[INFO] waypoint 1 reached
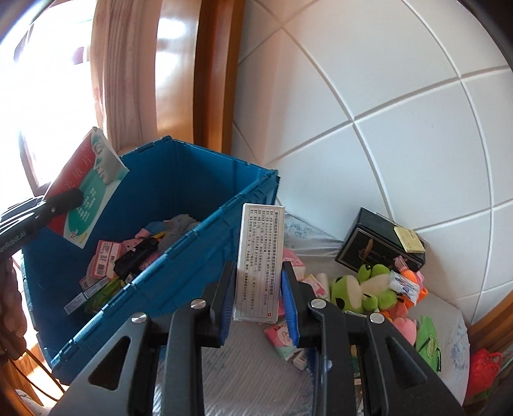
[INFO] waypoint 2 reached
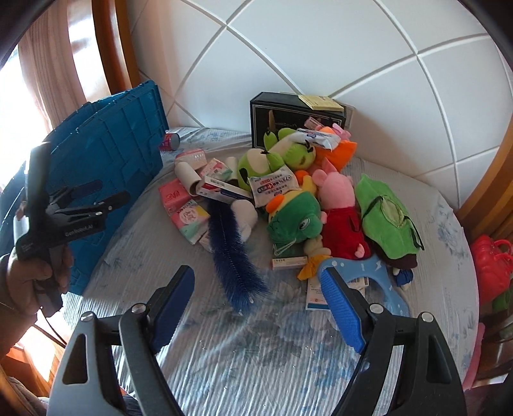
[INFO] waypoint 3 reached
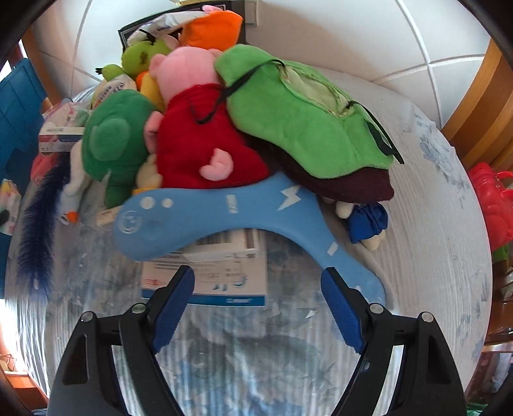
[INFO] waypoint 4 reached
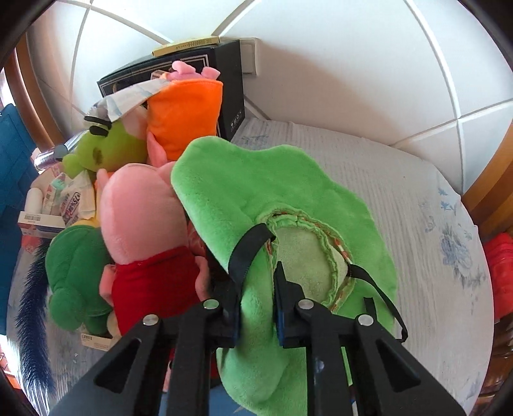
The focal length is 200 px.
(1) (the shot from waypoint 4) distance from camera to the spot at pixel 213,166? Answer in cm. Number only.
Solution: 12.4
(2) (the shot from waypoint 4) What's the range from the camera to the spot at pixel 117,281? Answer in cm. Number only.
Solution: 12.0
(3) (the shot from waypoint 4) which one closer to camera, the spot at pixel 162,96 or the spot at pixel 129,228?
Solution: spot at pixel 129,228
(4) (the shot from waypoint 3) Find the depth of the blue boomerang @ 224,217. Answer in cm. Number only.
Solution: 14.5
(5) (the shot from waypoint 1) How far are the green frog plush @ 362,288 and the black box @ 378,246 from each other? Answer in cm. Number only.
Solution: 14.4
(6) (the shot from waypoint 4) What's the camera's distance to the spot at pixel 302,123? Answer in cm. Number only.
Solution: 39.3
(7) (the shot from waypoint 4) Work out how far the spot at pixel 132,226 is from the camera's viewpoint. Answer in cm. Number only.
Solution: 11.7
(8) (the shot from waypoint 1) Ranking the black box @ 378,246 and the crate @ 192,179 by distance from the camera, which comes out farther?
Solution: crate
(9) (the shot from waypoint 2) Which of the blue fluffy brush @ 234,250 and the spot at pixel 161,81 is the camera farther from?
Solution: spot at pixel 161,81
